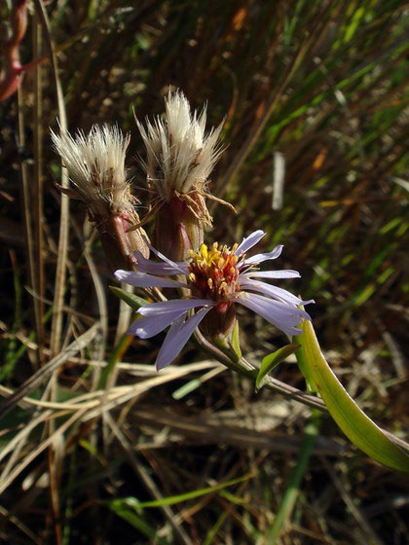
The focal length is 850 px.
**Question:** how far behind the dried seed head at x=103, y=188, depth-wise, is the narrow green leaf at x=179, y=496?
[a] 1.9 centimeters [b] 3.5 centimeters [c] 6.3 centimeters
**Answer:** [b]

**Question:** The surface at x=208, y=21 or the aster flower at x=212, y=295: which one is farther away from the camera?
[a] the aster flower at x=212, y=295 [b] the surface at x=208, y=21
**Answer:** [b]

**Question:** The surface at x=394, y=218 is how far from the camera?
[a] 20.5 centimeters [b] 14.3 centimeters [c] 29.5 centimeters [d] 9.9 centimeters
**Answer:** [a]

**Question:** What is the distance between the camera and the surface at x=224, y=239?
[a] 10.9 centimeters [b] 19.5 centimeters
**Answer:** [b]

**Question:** Distance from the narrow green leaf at x=179, y=496 to the dried seed head at x=103, y=188?
[a] 15.3 centimeters [b] 6.3 centimeters [c] 4.1 centimeters [d] 9.8 centimeters
**Answer:** [b]

**Question:** how far away is the surface at x=193, y=236 from the camera in this shot
[a] 12.6 centimeters [b] 41.2 centimeters [c] 22.8 centimeters
**Answer:** [a]

**Question:** How far is the surface at x=193, y=236 located from the aster flower at x=212, y=295, in centimetres?
**Answer:** 1.0 centimeters

